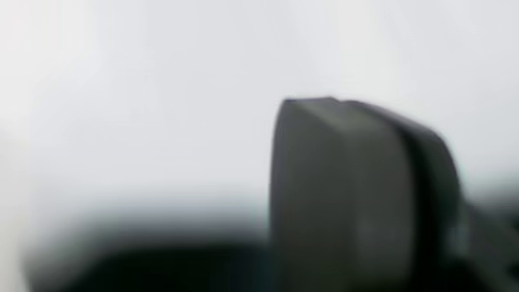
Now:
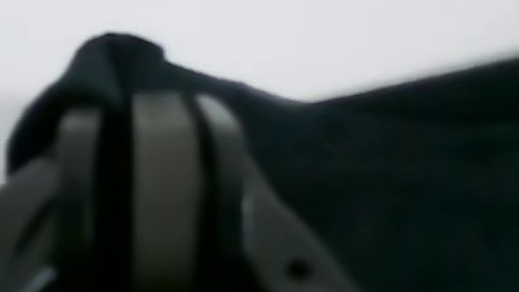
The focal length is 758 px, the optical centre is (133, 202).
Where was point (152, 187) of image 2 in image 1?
moved
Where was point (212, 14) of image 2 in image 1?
out of view
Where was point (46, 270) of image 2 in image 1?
on the gripper
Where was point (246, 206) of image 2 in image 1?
on the gripper
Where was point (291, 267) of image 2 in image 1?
on the gripper
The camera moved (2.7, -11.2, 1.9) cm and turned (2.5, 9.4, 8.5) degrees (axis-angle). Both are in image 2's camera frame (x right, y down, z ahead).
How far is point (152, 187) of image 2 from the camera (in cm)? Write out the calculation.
Same point in image 1: it moved, so can't triangulate
Estimated depth ≈ 9.9 cm
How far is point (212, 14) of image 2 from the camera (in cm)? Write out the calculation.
Same point in image 1: out of view, so can't triangulate
Estimated depth ≈ 16.9 cm
